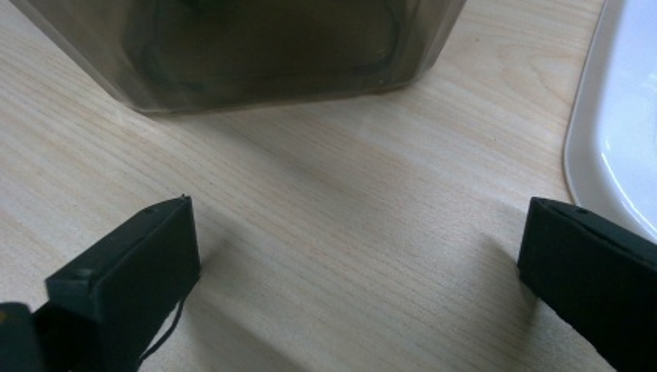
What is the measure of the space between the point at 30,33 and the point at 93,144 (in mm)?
72

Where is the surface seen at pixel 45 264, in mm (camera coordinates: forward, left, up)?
(98, 83, -23)

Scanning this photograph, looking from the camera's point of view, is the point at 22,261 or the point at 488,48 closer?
the point at 22,261

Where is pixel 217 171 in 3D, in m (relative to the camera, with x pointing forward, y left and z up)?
(0.112, 0.037, 0.005)

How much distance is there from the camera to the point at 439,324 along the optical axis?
0.298 ft

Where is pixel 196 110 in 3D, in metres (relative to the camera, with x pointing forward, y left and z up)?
(0.122, 0.048, 0.027)

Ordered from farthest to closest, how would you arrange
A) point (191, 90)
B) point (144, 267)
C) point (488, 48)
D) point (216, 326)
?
point (488, 48), point (191, 90), point (216, 326), point (144, 267)

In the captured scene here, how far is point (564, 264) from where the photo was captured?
0.07 m

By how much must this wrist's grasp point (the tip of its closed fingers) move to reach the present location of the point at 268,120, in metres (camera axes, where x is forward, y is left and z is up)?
(0.010, 0.030, 0.030)

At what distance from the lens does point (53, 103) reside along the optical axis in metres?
0.12

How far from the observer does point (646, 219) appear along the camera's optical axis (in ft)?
0.32

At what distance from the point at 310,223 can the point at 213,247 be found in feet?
0.10

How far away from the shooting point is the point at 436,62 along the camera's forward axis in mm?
135

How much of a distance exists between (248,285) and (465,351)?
2.40 inches

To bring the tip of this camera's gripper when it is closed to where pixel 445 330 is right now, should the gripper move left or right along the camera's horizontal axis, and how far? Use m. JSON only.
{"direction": "right", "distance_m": 0.023}

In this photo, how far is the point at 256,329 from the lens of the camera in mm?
90

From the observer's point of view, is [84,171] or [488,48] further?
[488,48]

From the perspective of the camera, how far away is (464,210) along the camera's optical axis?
106mm

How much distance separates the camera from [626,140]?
0.11 metres

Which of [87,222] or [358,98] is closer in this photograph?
[87,222]

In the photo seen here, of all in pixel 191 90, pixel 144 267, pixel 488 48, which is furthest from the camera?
pixel 488 48

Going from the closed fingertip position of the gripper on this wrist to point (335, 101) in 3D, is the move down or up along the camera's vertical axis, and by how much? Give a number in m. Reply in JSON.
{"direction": "up", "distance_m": 0.038}

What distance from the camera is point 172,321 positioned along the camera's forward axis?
91mm

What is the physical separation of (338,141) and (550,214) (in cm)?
6.7

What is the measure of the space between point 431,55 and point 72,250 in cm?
13.1

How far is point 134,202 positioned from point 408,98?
0.333 ft

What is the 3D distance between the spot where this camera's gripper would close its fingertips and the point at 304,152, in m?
0.03
